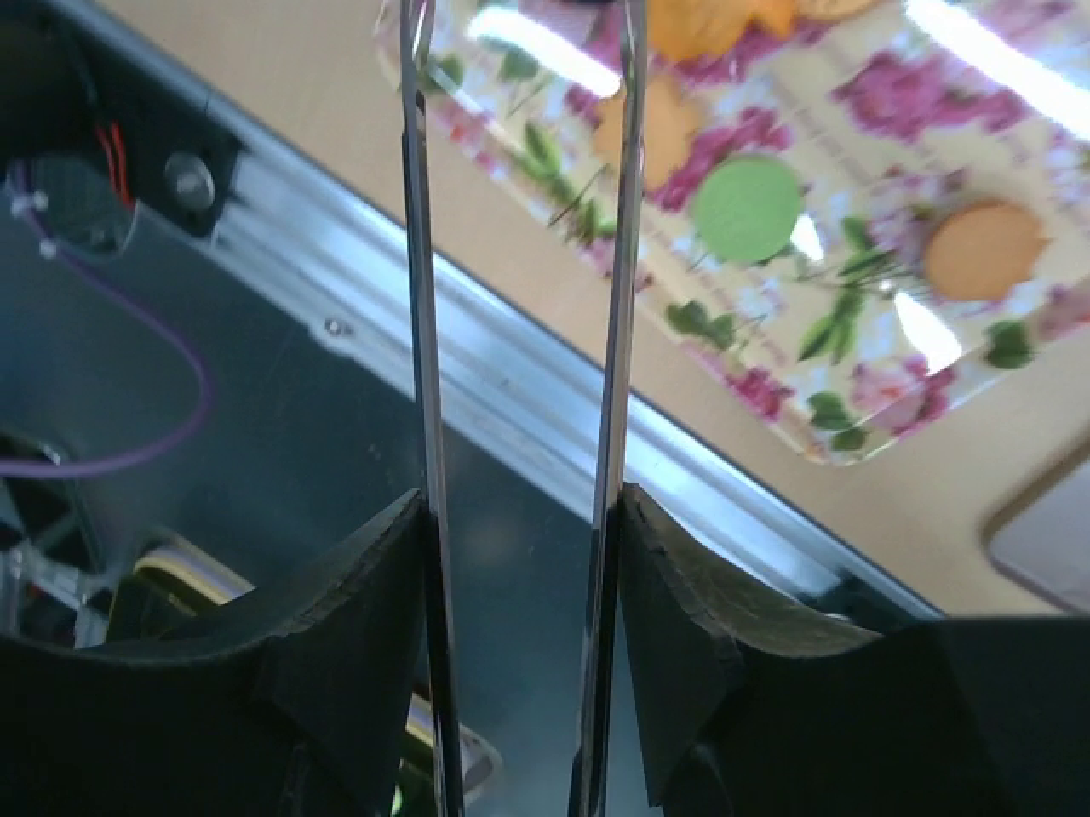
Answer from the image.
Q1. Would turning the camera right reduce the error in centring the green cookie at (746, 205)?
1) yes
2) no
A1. 1

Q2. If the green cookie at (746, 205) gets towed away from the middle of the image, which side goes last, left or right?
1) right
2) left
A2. 2

